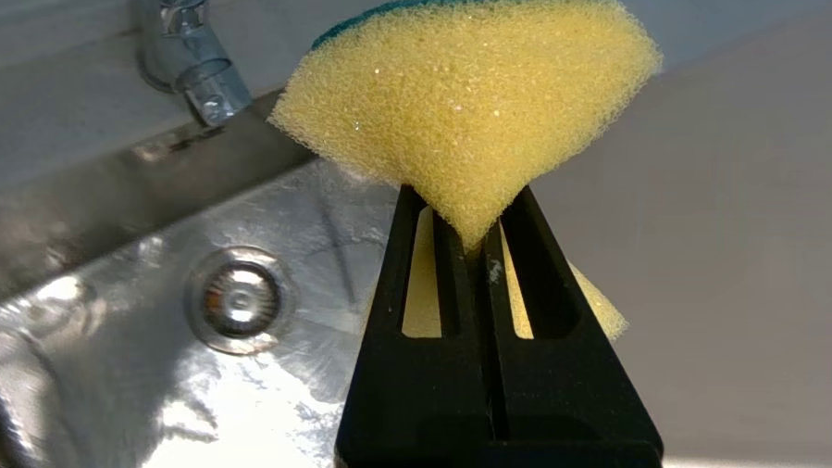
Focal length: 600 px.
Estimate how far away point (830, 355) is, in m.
0.550
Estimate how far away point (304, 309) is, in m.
0.643
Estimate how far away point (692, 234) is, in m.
0.602
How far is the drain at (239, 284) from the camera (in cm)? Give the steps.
True size ≈ 11.0 cm
Opposite edges: (239, 246), (239, 354)
Size in pixels = 354 - 246 = 108 px
Distance = focal length · true size / size in pixels = 600 · 11.0 / 108 = 61.1 cm
